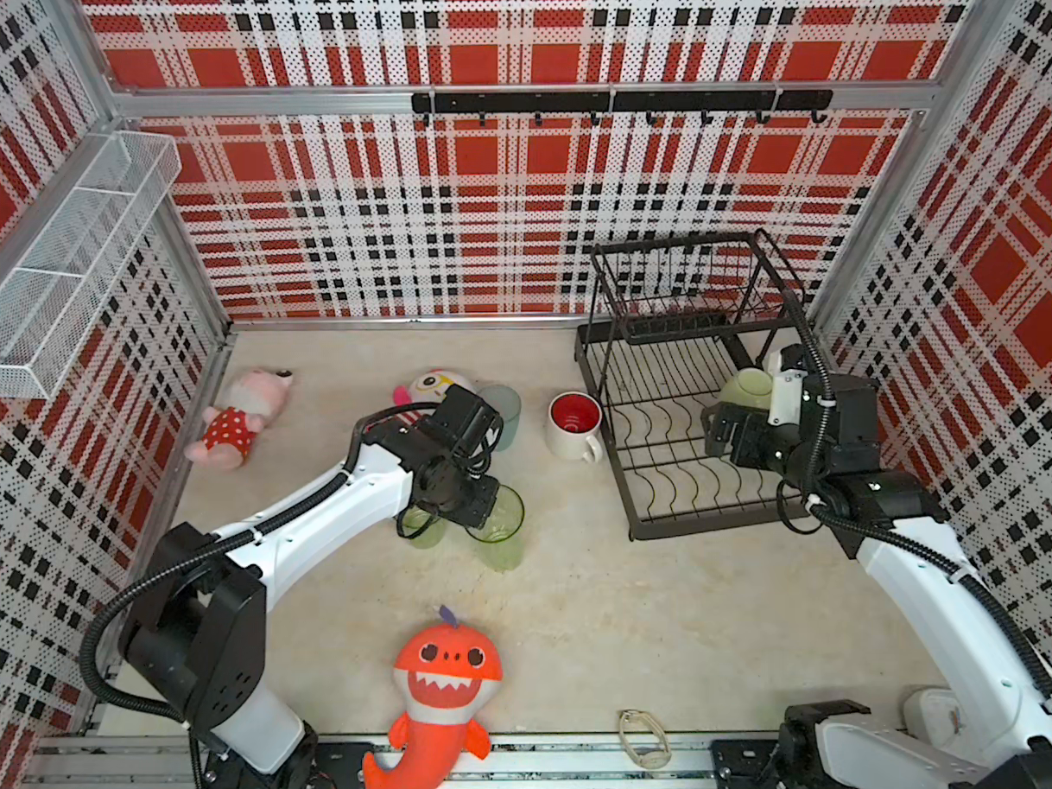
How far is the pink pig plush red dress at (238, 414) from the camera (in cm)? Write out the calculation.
Actual size ≈ 18.4 cm
Edges: (206, 461), (270, 368)
Size in the image = sqrt((270 - 206)^2 + (461 - 368)^2) = 113 px
Focal length ≈ 630 px
Distance from the camera = focal length * actual size / size in the image = 630 * 18.4 / 113 = 102.6 cm
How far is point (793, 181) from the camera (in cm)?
105.2
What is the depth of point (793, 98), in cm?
90.1
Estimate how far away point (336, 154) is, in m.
1.002
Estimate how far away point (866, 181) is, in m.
1.041
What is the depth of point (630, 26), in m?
0.852
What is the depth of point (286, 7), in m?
0.831
